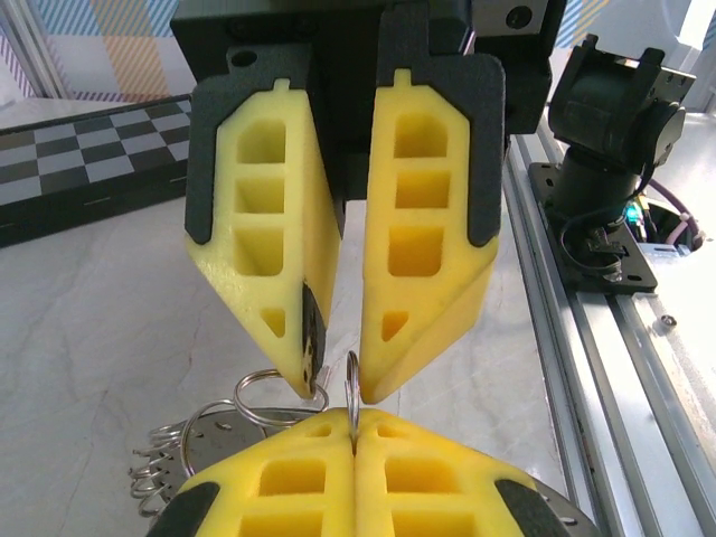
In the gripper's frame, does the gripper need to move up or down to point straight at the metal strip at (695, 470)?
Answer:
down
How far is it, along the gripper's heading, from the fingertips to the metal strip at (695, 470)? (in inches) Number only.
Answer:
4
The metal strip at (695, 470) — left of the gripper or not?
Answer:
No
